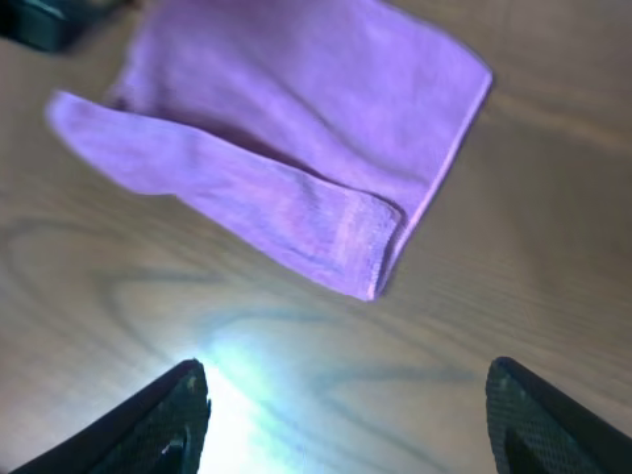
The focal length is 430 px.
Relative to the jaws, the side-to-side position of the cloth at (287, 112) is 4 cm to the left.
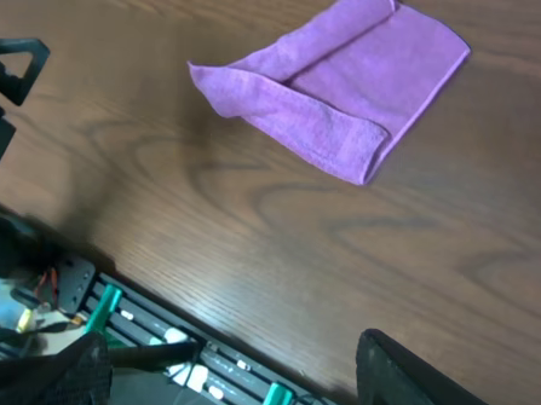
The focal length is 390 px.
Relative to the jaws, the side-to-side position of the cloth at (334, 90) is 13 cm to the right.
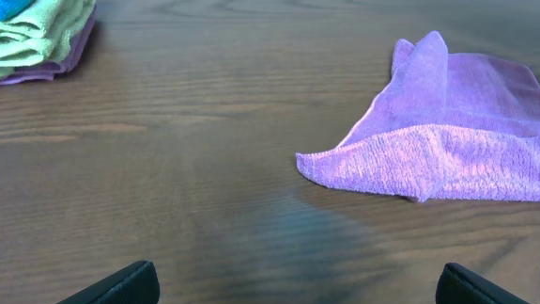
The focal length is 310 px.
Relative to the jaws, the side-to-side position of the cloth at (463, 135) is 14 cm to the right.
